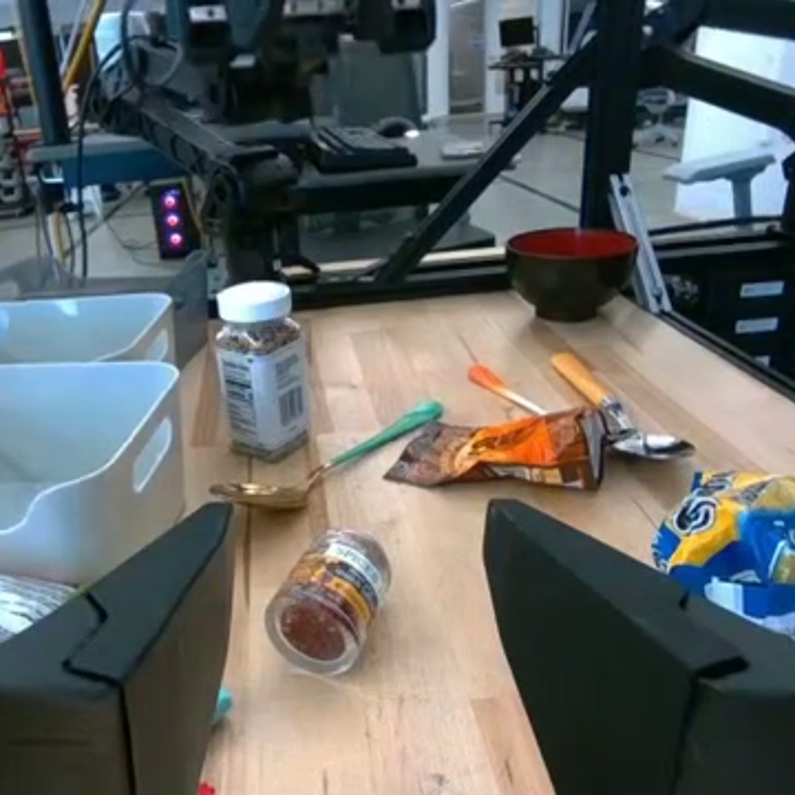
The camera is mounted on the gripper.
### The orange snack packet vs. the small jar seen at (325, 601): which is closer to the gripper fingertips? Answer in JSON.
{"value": "small jar"}

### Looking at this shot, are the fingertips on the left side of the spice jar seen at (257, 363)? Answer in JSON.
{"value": false}

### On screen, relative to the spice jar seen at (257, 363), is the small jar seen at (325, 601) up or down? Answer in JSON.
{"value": "down"}

